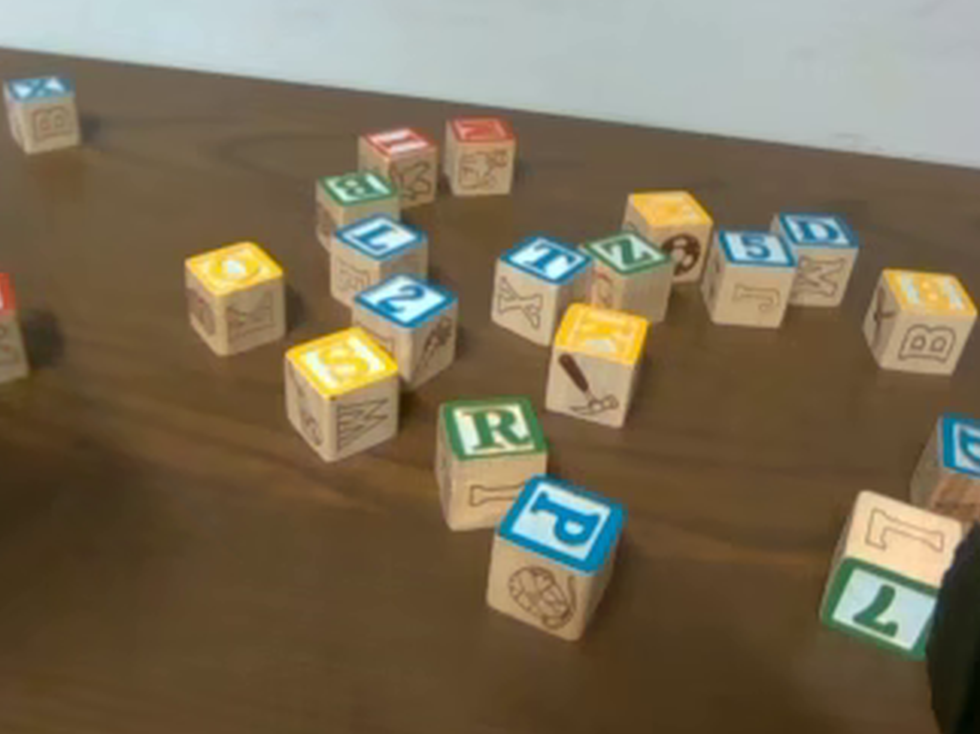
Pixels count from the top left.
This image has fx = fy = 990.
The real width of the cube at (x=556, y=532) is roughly 3.2 centimeters.
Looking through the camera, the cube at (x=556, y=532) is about 27.9 centimeters away.
